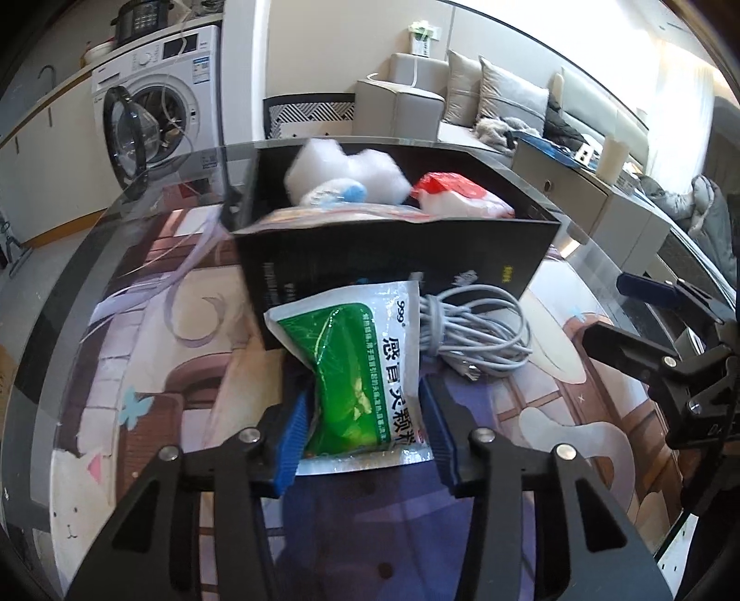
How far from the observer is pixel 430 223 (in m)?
0.115

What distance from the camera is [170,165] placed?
0.362m

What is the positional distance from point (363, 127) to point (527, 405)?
1460mm

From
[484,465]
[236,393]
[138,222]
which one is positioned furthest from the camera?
[138,222]

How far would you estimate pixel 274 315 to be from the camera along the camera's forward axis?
0.365 ft

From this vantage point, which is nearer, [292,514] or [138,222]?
[292,514]

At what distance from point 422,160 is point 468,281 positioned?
0.389 feet

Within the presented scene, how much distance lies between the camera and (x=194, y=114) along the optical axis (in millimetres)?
769

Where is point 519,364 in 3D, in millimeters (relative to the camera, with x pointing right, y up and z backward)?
(84, -32, -140)

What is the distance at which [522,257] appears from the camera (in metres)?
0.151

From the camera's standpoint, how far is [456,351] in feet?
0.452

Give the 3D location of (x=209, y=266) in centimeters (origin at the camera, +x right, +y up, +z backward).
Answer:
(-12.0, 3.0, -18.8)

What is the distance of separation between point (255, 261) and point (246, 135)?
1.186 metres

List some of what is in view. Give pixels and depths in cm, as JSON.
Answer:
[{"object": "green-and-white sachet", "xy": [359, 365], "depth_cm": 10.9}]

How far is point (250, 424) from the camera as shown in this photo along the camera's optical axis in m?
0.119

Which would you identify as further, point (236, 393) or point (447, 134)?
point (447, 134)

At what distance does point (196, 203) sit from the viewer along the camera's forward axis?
25.5 cm

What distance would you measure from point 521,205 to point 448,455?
167mm
